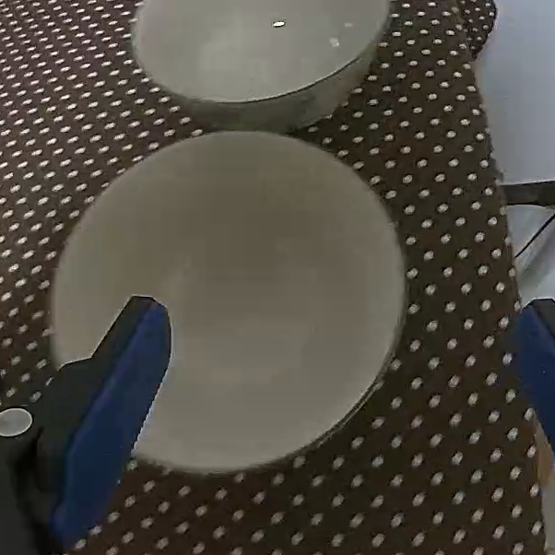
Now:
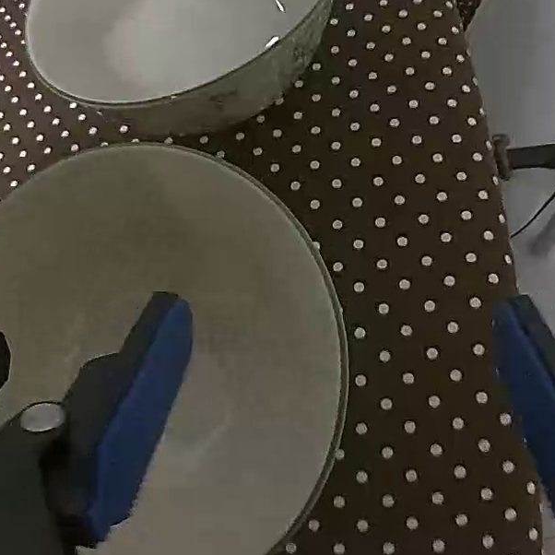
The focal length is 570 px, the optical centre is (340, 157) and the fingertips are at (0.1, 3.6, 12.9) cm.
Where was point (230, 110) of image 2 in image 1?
[308, 113]
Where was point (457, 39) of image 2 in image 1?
[469, 73]
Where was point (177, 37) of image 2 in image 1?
[251, 61]
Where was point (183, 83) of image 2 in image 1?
[271, 91]
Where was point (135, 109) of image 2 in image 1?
[233, 108]
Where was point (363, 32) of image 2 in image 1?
[395, 65]
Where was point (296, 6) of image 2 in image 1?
[353, 42]
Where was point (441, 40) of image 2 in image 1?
[456, 74]
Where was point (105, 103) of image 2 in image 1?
[208, 102]
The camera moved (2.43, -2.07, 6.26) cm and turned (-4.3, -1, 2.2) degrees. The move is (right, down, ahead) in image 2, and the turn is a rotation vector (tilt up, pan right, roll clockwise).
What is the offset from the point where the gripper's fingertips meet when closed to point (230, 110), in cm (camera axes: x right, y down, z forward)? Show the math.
Same point in image 1: (308, 113)
Lens distortion: small
With the camera's turn undone = (308, 113) rotated by (4.3, 1, -2.2) degrees = (315, 71)
Parallax in x = 315 - 230 = 85 px
Pixels from centre = 315 - 340 = -25 px
Depth = (focal length × move right - pixels from centre × move ahead) / parallax = (570 × 2.43 - (-25) × 6.26) / 85 = (1385.1 - (-156.5)) / 85 = 1541.6 / 85 = 18.1 cm
Right of the camera = (x - centre x) × depth / focal length = (230 - 340) × 18.1 / 570 = -3.5 cm
Down from the camera = (y - centre y) × depth / focal length = (110 - 157) × 18.1 / 570 = -1.5 cm
Offset = (right, down, depth) - fingertips = (-3.5, -1.5, 18.1) - (0.1, 3.6, 12.9) = (-3.6, -5.1, 5.2) cm
Between the fingers? no
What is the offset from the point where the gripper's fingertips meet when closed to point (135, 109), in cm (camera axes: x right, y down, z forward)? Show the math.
Same point in image 1: (233, 108)
Lens distortion: too large to triangulate
Estimated depth ≈ 16.6 cm
Right of the camera ≈ -6.3 cm
Down from the camera ≈ -1.5 cm
Offset = (right, down, depth) - fingertips = (-6.3, -1.5, 16.6) - (0.1, 3.6, 12.9) = (-6.4, -5.1, 3.7) cm
Between the fingers? no
